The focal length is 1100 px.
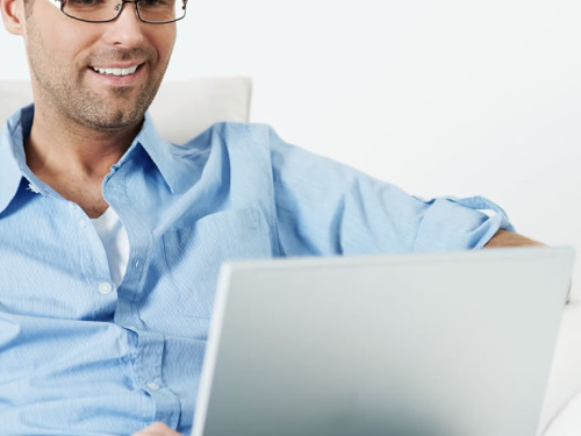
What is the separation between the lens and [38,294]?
4.79 feet

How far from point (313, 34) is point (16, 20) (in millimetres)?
1254

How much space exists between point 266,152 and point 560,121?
1395mm

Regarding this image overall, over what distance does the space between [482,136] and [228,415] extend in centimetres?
209

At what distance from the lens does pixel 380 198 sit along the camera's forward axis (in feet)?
5.39

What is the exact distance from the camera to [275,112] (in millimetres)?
2808

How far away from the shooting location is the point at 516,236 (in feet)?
4.94

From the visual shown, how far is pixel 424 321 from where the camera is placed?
36.0 inches

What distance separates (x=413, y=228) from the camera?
1.60m

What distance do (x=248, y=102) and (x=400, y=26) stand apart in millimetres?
969

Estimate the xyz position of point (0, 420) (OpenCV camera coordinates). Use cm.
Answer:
(-37, 25, 142)

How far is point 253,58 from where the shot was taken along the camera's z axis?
2776 mm

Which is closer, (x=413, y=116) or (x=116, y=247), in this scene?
(x=116, y=247)

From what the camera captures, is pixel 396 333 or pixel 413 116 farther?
pixel 413 116

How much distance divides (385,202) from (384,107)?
1270mm

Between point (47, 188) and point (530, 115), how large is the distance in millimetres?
1669

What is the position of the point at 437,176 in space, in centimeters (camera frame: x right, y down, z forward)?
(39, -11, 289)

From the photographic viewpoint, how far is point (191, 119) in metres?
1.93

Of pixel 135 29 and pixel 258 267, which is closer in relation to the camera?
pixel 258 267

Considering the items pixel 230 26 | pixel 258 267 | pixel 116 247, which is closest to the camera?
pixel 258 267

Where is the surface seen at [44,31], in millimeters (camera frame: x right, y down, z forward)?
(-345, -262, 1561)

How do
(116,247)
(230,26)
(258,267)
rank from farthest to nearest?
1. (230,26)
2. (116,247)
3. (258,267)

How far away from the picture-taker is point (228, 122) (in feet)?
5.64
